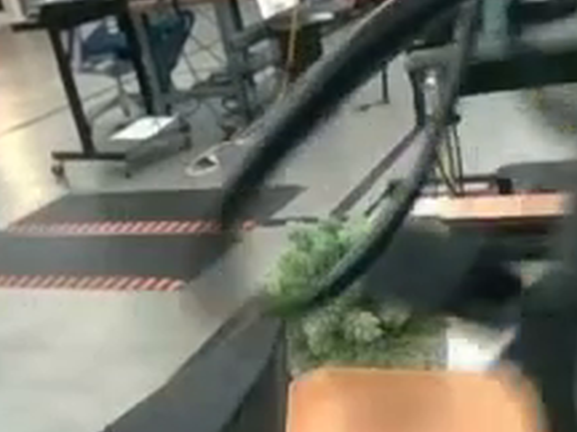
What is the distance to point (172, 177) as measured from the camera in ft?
14.773

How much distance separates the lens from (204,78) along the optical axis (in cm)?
499.2

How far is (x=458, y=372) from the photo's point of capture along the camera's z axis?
511 millimetres

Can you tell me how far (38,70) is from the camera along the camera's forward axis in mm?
6091

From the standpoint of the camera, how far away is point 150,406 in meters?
0.082

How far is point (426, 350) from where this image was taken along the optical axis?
0.568 metres

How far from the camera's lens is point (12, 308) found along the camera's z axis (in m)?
3.378

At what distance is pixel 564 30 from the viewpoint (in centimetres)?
112.4

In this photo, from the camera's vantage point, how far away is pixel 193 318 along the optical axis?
9.648 ft
